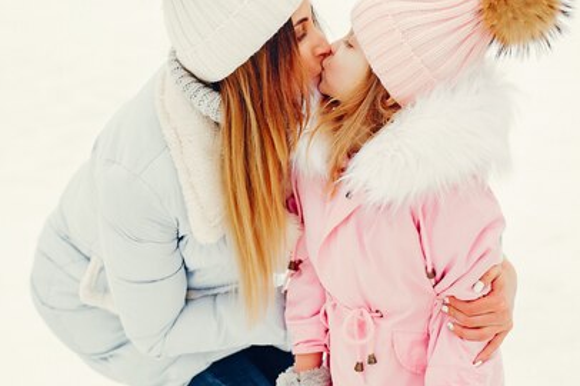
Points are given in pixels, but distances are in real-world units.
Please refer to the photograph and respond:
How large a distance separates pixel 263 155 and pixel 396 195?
9.5 inches

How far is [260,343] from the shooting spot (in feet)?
4.67

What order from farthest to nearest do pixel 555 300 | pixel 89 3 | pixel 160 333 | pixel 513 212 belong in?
1. pixel 89 3
2. pixel 513 212
3. pixel 555 300
4. pixel 160 333

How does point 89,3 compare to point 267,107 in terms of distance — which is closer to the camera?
point 267,107

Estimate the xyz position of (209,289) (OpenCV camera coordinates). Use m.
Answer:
(-0.15, 0.18, 1.41)

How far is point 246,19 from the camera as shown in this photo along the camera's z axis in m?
1.16

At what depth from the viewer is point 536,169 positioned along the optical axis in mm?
3166

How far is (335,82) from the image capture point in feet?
4.13

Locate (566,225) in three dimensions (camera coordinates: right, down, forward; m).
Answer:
(0.99, 0.12, 2.72)

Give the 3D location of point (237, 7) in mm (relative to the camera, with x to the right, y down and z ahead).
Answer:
(-78, -278, 1160)

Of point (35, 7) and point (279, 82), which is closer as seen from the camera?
point (279, 82)

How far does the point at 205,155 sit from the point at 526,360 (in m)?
1.26

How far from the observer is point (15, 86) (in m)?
4.57

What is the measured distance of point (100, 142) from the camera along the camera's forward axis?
130 cm

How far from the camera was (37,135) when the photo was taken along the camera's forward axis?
3.84 metres

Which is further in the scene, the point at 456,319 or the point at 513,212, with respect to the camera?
the point at 513,212

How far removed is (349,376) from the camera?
4.10 ft

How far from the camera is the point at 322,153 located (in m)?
1.22

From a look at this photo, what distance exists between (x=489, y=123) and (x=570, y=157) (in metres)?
2.32

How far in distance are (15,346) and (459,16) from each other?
1748 mm

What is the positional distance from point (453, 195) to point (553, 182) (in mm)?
2089

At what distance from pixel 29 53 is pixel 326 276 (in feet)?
14.6

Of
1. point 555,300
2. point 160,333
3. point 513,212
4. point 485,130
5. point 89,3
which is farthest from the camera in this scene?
point 89,3
